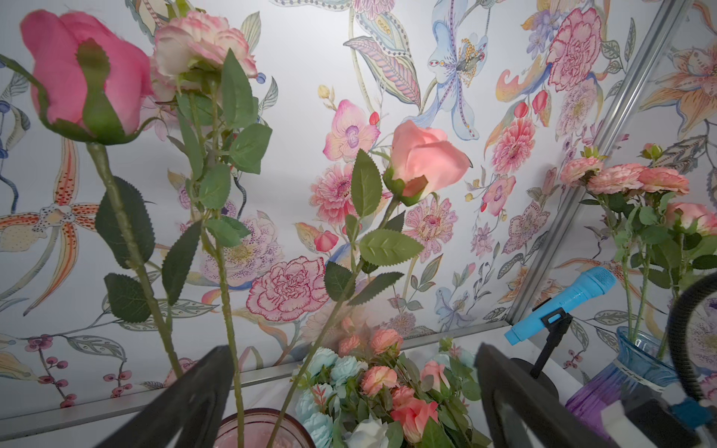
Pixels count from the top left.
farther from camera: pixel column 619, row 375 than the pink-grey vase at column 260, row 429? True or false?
true

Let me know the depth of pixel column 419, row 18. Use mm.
Roughly 374 mm from the viewpoint.

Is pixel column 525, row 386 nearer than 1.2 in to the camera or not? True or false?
false

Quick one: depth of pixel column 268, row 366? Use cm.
Looks like 49.9 cm.

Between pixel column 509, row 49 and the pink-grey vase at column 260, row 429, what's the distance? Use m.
I'd say 0.630 m.

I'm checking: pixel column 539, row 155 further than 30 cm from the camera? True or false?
true

